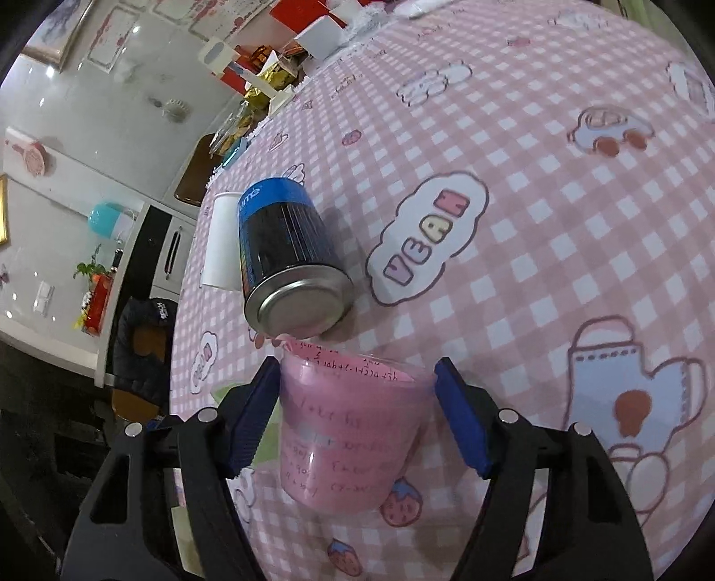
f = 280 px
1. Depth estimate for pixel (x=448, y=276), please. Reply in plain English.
Approximately 14.2cm.
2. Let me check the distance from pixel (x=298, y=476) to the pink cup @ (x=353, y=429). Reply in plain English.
My estimate is 3.6cm.
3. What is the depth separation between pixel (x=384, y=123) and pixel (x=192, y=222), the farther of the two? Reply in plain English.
Roughly 107.6cm farther from the camera.
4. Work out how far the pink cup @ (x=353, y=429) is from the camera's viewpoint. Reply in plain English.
Looks like 9.0cm.
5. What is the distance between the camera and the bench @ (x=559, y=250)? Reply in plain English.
Looks like 10.6cm.
